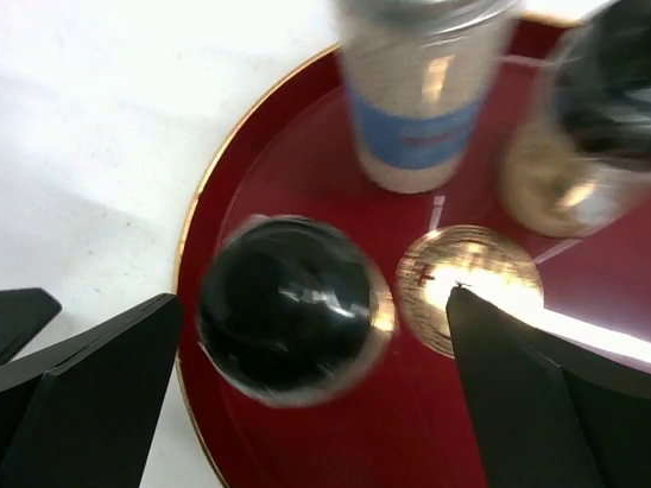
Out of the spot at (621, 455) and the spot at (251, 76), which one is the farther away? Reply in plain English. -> Between the spot at (621, 455) and the spot at (251, 76), the more distant from the lens is the spot at (251, 76).
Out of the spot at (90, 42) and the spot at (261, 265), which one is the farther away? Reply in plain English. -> Between the spot at (90, 42) and the spot at (261, 265), the more distant from the lens is the spot at (90, 42).
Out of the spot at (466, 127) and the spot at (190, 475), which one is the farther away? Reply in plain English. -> Between the spot at (466, 127) and the spot at (190, 475), the more distant from the lens is the spot at (190, 475).
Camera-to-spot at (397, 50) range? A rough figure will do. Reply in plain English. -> The distance between the lens and the spot at (397, 50) is 14 cm.
